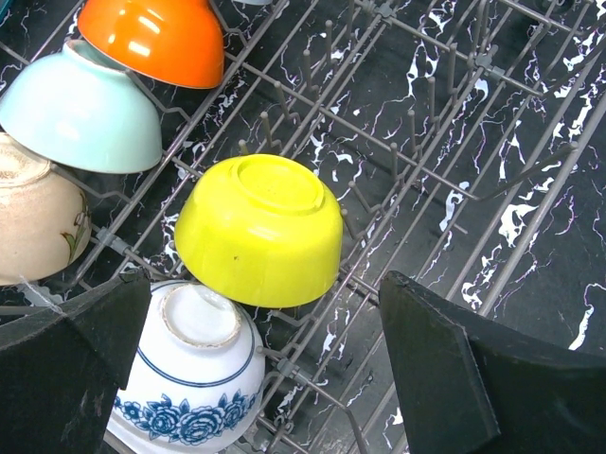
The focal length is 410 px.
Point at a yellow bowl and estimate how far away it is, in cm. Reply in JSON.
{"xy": [258, 232], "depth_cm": 22.7}
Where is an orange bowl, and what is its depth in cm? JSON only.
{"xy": [157, 35], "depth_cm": 29.3}
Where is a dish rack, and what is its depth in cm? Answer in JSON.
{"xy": [458, 84], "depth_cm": 39.5}
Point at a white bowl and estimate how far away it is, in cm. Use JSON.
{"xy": [186, 410], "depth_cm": 21.4}
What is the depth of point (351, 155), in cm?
39.0
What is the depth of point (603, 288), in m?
0.36
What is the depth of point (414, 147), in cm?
38.2
